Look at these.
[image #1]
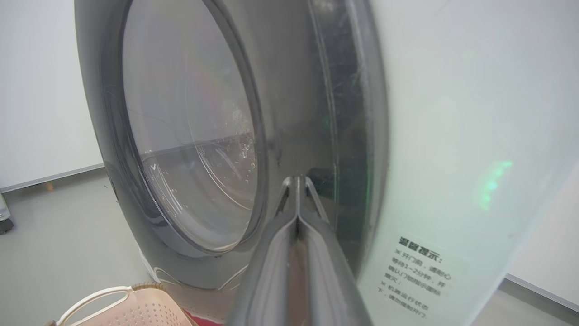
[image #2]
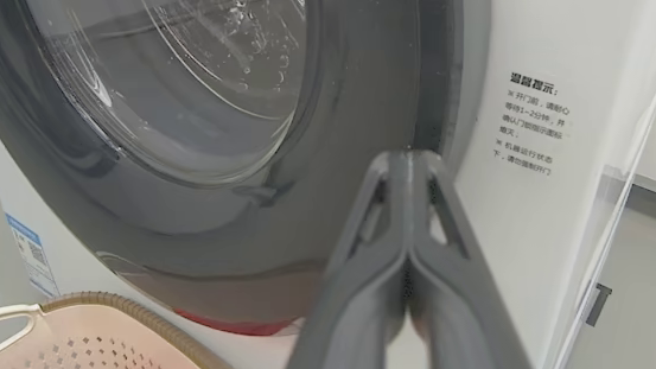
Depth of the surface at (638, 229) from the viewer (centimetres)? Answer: 87.7
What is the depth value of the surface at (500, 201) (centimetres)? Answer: 28.5
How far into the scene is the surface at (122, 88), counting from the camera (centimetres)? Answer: 44.2
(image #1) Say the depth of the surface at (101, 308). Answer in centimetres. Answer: 36.2
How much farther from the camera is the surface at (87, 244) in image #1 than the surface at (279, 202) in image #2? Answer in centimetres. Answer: 31.9
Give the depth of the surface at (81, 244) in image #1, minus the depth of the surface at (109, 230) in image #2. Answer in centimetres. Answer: 19.6
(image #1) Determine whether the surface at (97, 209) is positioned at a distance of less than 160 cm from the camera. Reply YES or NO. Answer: YES
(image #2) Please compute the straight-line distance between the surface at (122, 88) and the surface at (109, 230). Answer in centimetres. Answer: 10.6
